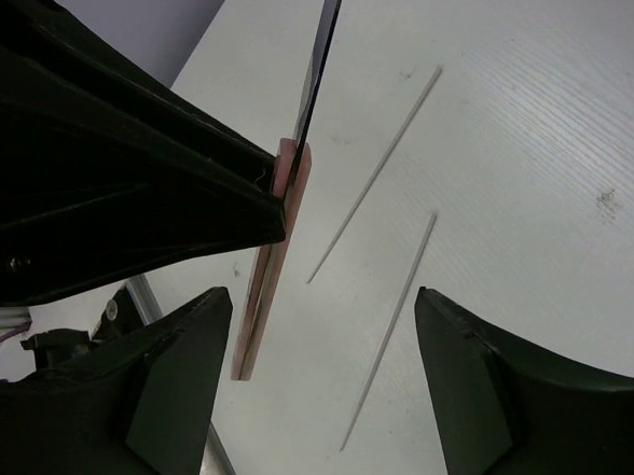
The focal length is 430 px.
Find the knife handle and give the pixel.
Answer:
(265, 293)

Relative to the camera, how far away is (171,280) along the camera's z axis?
0.547m

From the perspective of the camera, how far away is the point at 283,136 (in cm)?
45.8

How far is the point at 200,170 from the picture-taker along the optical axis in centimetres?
10.5

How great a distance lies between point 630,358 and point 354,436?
0.226 meters

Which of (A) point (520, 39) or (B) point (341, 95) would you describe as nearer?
(A) point (520, 39)

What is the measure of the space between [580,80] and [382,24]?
184 mm

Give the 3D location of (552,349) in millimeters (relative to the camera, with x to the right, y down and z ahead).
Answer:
(167, 80, 298)

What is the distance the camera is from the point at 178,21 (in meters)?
0.569

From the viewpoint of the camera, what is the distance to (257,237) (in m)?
0.120

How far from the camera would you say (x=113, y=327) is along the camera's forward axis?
1.954ft

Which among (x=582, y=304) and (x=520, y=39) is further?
(x=520, y=39)

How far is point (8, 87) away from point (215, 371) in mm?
88

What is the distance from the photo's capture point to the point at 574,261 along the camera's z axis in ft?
0.966

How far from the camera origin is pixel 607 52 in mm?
293

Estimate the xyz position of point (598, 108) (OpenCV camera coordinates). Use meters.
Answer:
(0.198, -0.091, 0.293)

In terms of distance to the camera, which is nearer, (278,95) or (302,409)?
(302,409)

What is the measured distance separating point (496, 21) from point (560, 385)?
35.7cm
